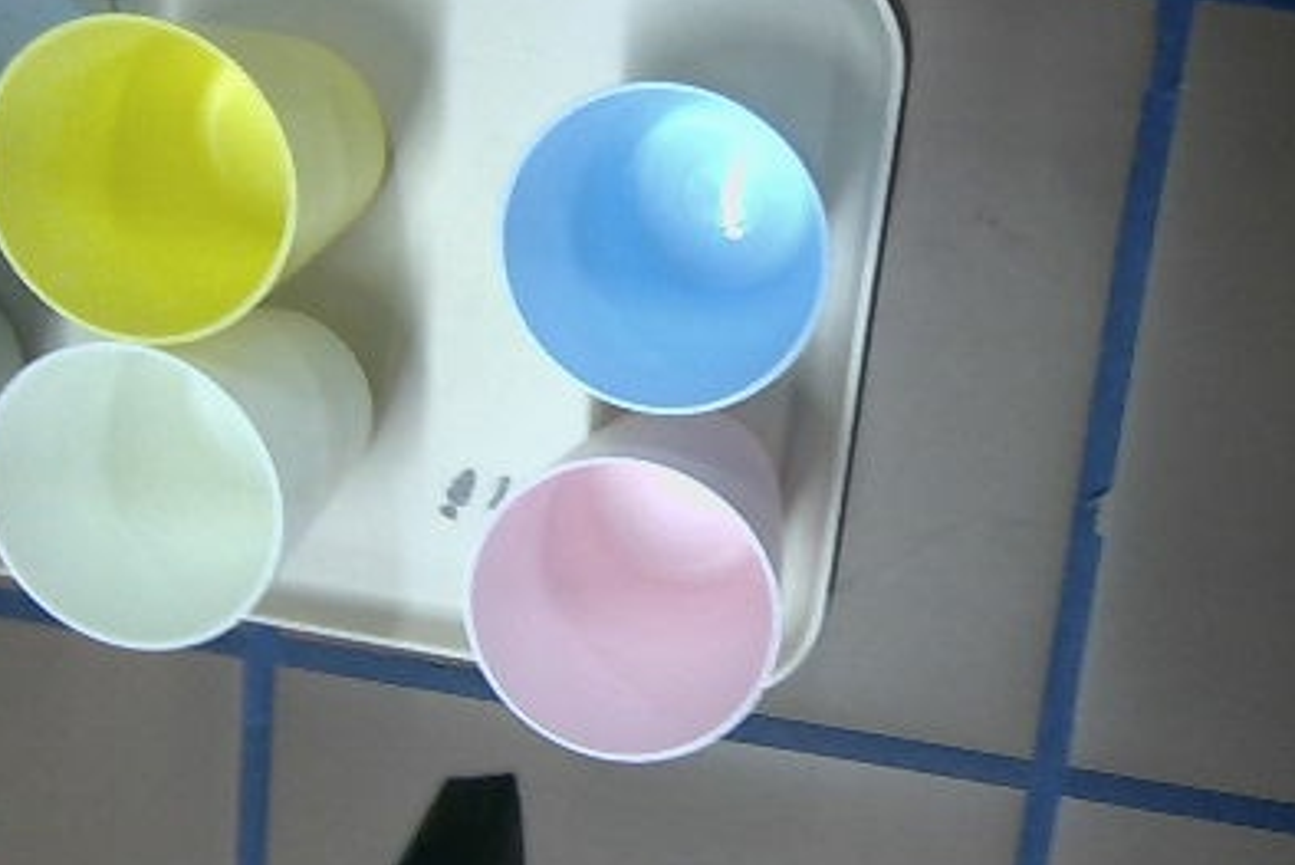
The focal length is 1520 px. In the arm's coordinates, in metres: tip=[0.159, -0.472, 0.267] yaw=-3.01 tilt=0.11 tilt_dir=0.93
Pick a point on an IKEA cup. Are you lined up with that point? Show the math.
IKEA cup: at (169, 166)
Where the gripper would land: (979, 277)
Error right in the picture ~ -0.208 m
Error up in the picture ~ 0.038 m
Picture right, in the arm's axes = (cos(yaw), sin(yaw)) = (cos(-3.01), sin(-3.01)) = (-0.991, -0.131)
Picture up, in the arm's axes = (-sin(yaw), cos(yaw)) = (0.131, -0.991)
Move = error right * picture right + error up * picture up = -0.208 * (-0.991, -0.131) + 0.038 * (0.131, -0.991) = (0.211, -0.010) m
Target = tip + move = (0.159, -0.472) + (0.211, -0.010) = (0.370, -0.482) m
Length of the move = sqrt(0.211**2 + (-0.010)**2) = 0.211 m
Lined up (within 0.02 m)? 0.211 >= 0.02, so no
